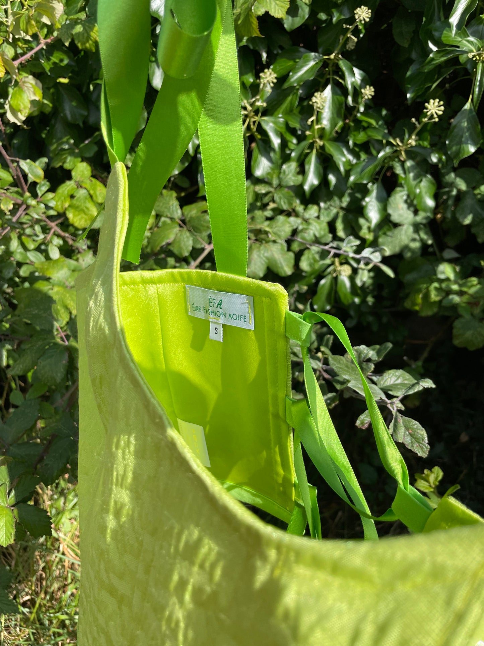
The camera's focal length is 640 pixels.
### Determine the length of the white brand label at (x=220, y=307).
5.2cm

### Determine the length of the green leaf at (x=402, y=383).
5.7cm

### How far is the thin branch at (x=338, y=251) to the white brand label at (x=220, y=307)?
30.0cm

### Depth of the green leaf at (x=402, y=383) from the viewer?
62.3cm

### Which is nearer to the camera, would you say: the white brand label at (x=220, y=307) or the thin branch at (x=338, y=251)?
the white brand label

